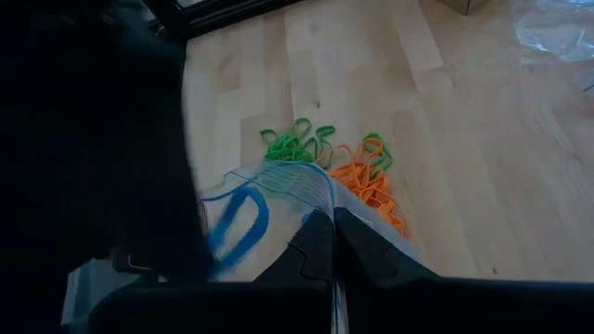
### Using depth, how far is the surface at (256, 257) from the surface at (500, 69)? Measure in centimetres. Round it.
38

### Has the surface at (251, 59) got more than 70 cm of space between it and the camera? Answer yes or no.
No

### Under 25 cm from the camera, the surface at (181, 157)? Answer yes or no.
Yes

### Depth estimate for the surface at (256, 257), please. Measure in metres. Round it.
0.36

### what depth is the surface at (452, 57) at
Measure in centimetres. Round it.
40

